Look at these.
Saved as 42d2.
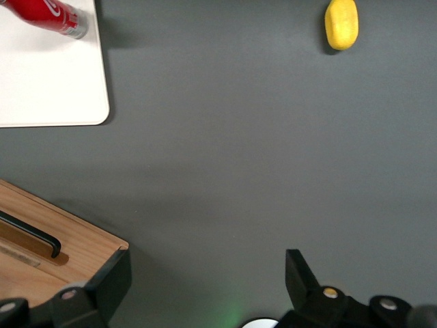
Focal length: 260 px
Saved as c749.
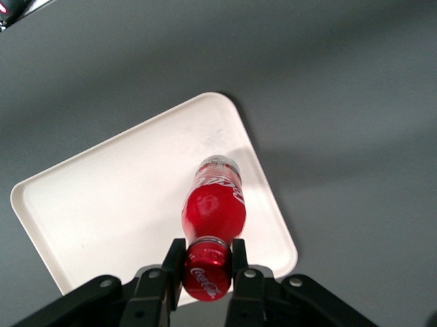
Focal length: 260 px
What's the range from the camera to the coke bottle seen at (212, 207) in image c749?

It's about 17.8 cm away.

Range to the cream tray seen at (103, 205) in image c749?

It's roughly 37.7 cm from the lens.

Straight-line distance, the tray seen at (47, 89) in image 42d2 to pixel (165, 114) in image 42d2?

About 23.8 cm apart.

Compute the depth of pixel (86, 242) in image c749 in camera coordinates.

I'd estimate 39.3 cm.

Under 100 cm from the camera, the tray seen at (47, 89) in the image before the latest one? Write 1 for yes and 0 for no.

1

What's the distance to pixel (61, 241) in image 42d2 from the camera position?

Around 50.7 cm.

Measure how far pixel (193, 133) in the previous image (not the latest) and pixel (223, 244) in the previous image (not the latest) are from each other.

Close to 26.0 cm.

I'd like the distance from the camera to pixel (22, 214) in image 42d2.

About 51.3 cm.

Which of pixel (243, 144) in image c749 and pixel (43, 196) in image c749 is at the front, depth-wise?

It looks like pixel (243, 144) in image c749 is nearer.

